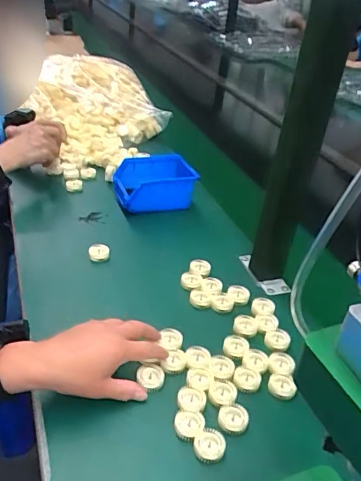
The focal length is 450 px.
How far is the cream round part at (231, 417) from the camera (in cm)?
49.3
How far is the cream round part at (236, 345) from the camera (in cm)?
57.5
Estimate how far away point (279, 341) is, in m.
0.586
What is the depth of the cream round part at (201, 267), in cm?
70.2
